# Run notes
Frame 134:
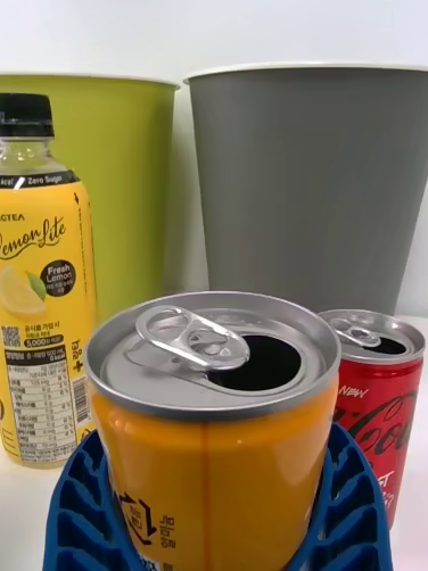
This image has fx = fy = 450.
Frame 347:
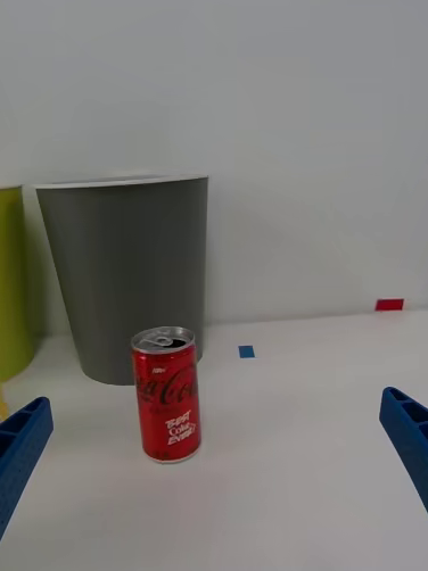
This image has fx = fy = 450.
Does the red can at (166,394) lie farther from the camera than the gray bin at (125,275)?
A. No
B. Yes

A

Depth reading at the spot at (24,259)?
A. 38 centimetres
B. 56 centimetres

B

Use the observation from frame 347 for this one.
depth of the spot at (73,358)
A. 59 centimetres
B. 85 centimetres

A

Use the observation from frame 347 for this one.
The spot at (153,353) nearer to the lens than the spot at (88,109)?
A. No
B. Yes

B

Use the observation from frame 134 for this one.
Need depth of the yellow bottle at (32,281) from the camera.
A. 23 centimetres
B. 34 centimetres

A

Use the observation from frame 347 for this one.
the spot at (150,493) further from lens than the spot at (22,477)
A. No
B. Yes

B

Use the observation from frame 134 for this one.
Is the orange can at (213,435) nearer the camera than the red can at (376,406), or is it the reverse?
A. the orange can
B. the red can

A

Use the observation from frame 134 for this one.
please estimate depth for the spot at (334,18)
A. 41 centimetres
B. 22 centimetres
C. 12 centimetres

A

